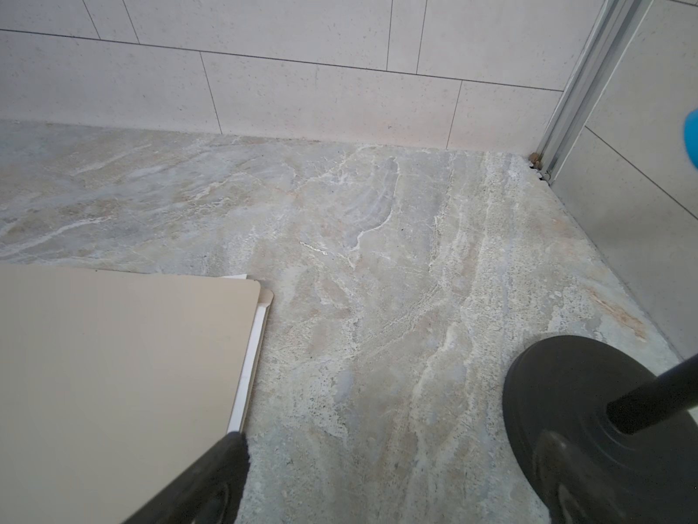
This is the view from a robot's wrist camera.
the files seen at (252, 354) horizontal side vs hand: Left
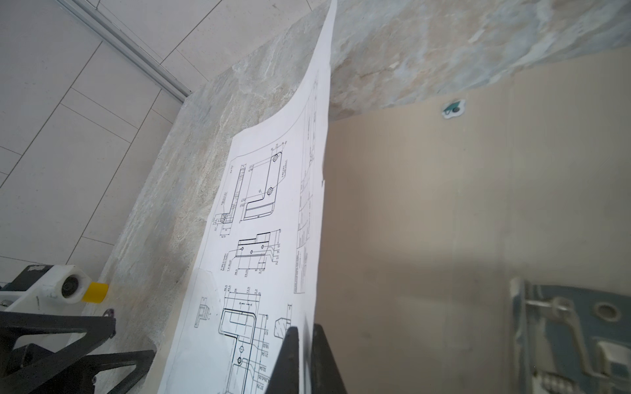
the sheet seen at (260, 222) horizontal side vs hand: Left
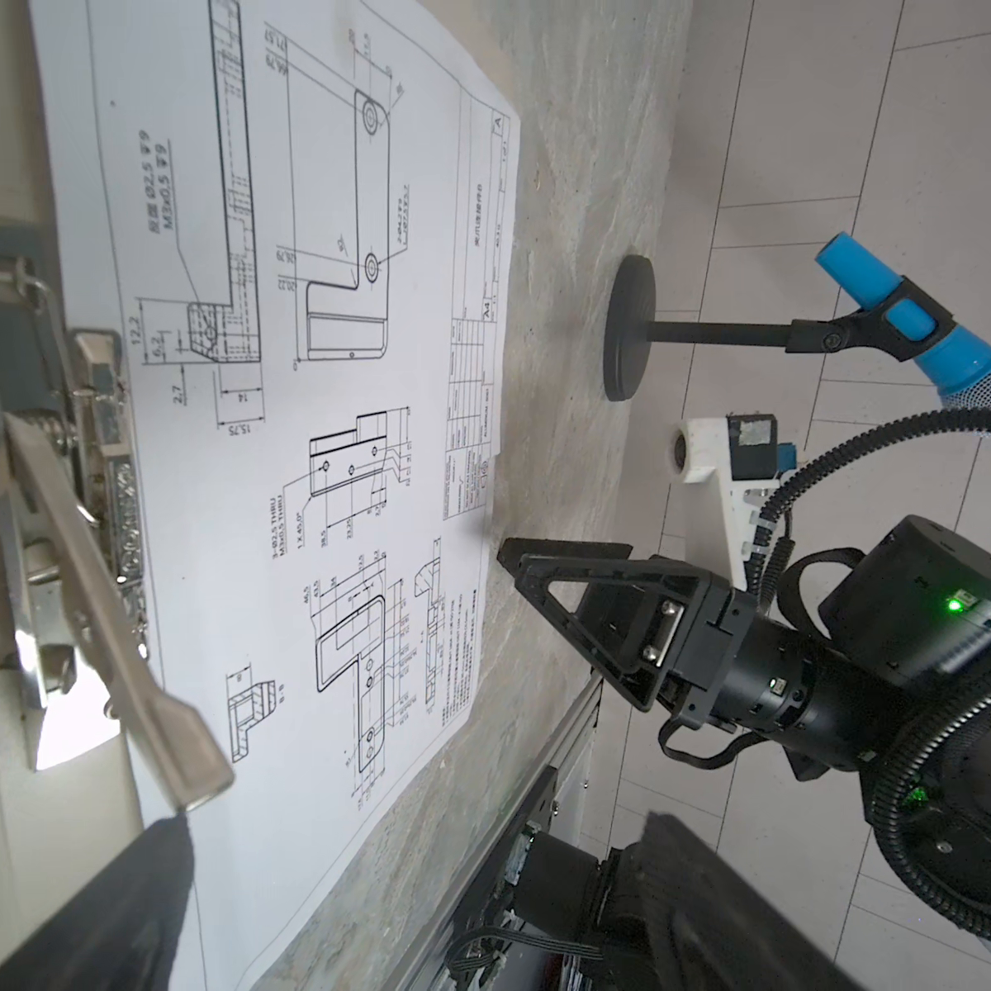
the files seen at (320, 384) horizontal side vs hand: Left
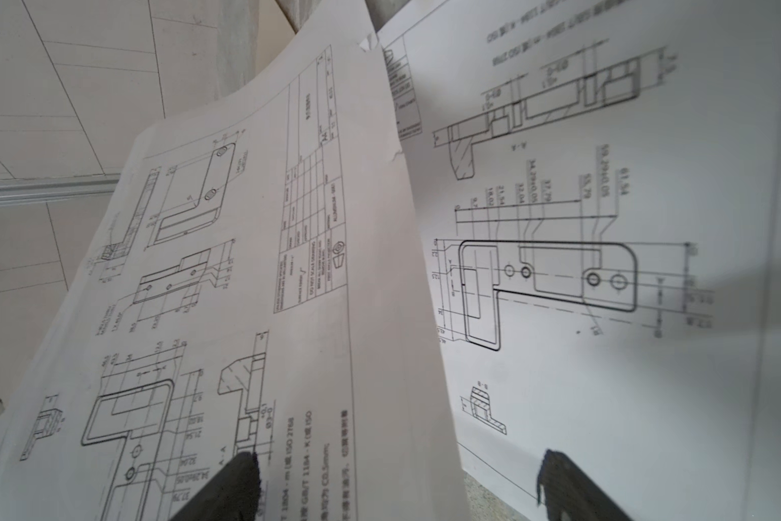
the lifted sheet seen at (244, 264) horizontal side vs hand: Left
